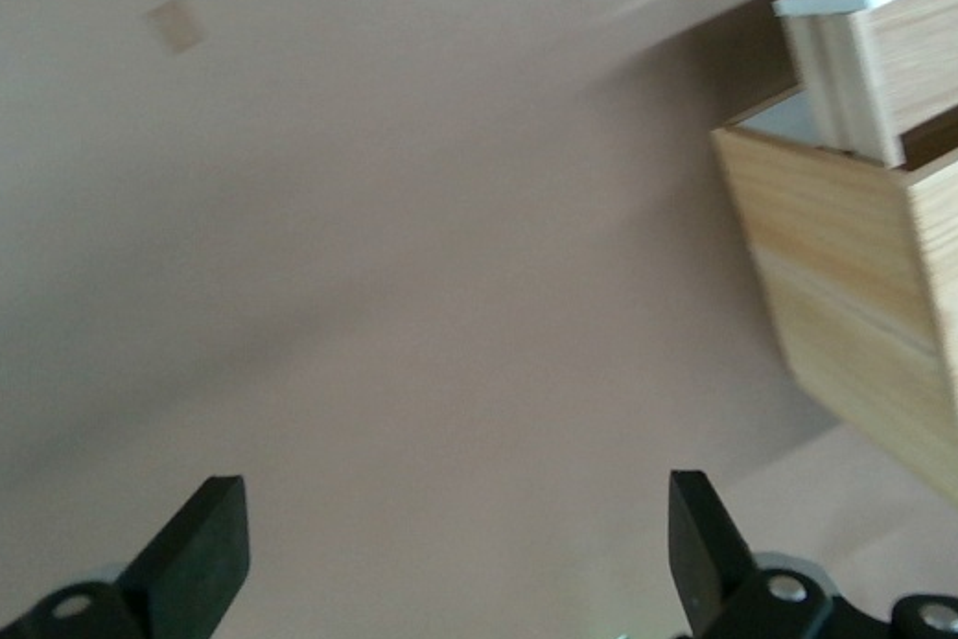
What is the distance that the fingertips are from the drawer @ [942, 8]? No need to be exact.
Estimated at 0.39 m.
